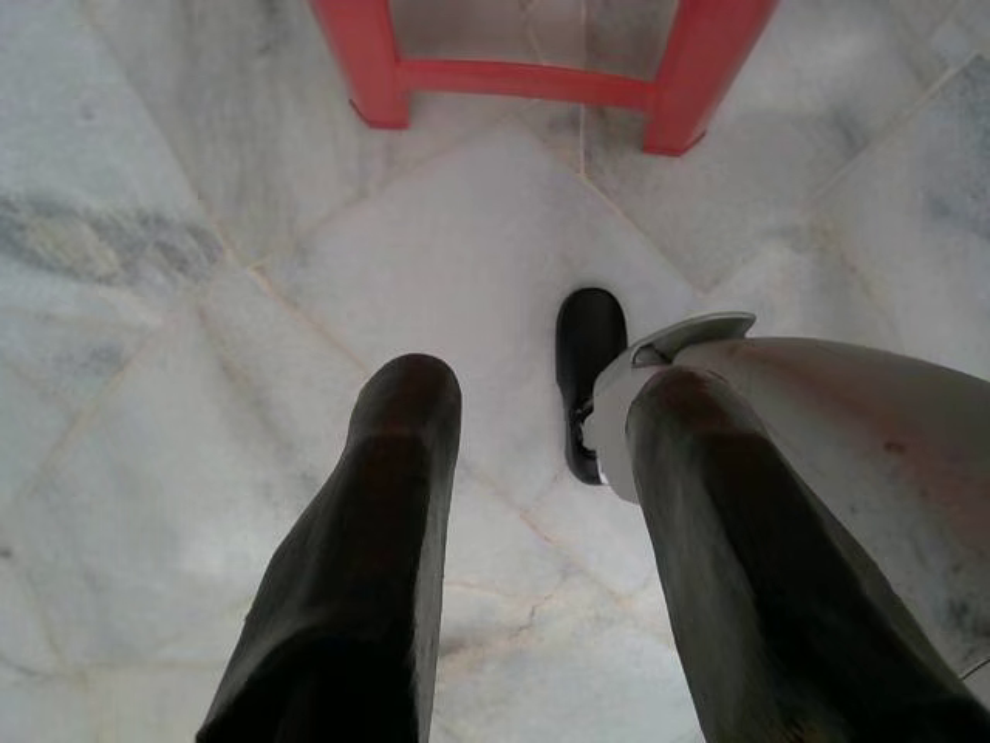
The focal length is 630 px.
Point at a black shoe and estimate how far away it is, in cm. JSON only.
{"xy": [593, 339], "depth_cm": 62.1}
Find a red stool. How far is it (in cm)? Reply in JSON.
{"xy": [716, 31], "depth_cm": 38.2}
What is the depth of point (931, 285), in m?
0.635
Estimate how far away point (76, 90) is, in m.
0.643
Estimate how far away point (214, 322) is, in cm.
66.5
